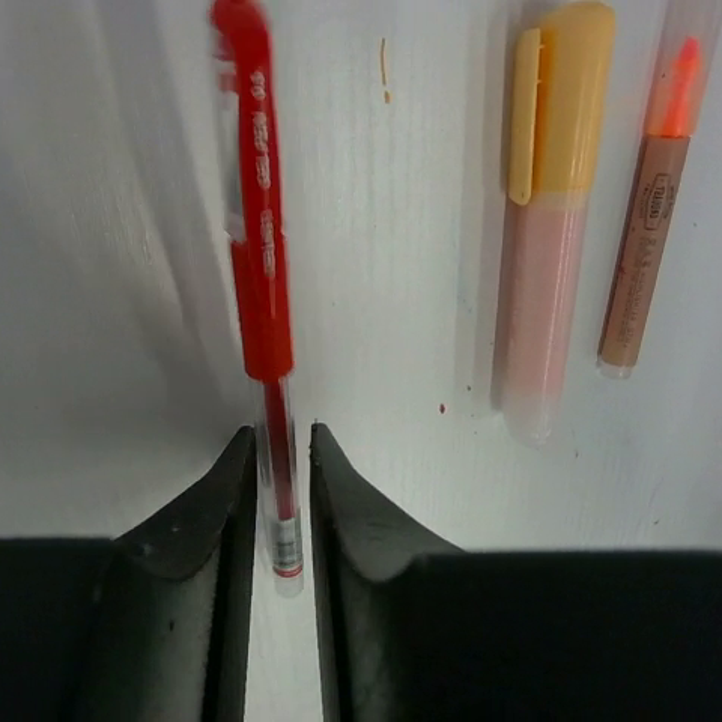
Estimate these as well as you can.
<question>how far sideways is the red pen at (x=242, y=45) from the tool tip
Use millimetres.</question>
<answer>6 millimetres to the left</answer>
<question>How much farther forward along the approach axis is the red pen at (x=242, y=45) than the fingertips, in millimetres?</question>
<answer>about 34 millimetres</answer>
